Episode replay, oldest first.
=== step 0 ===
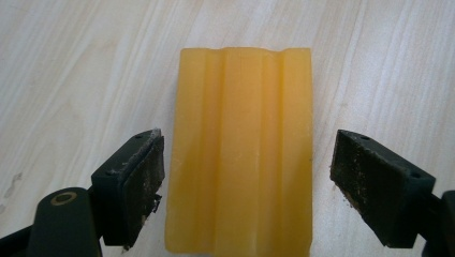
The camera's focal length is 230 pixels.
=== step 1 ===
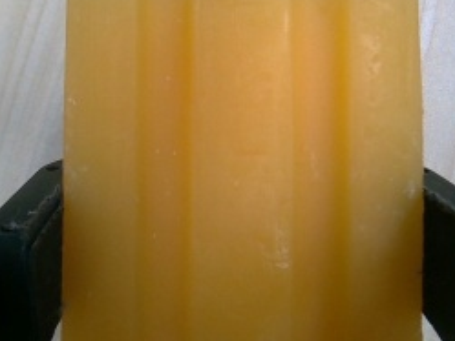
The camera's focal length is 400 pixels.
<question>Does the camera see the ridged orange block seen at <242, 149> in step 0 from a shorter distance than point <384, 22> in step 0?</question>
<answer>Yes.</answer>
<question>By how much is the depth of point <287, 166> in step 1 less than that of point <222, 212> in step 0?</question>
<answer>1.5 in.</answer>
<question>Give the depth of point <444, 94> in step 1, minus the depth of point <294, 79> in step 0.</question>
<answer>1.2 in.</answer>
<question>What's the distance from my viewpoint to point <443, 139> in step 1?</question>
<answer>About 5.8 in.</answer>
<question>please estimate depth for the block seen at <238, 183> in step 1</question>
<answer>About 2.8 in.</answer>
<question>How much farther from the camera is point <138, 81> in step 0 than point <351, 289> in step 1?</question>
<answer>3.4 in.</answer>
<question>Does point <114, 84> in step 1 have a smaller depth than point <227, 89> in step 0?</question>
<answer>Yes.</answer>
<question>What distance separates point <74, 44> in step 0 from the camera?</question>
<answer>About 6.7 in.</answer>
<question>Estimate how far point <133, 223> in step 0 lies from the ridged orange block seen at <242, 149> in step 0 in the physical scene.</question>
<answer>About 2.3 in.</answer>
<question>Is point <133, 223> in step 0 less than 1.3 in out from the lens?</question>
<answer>No.</answer>
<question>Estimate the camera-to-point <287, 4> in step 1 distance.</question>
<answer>About 2.8 in.</answer>
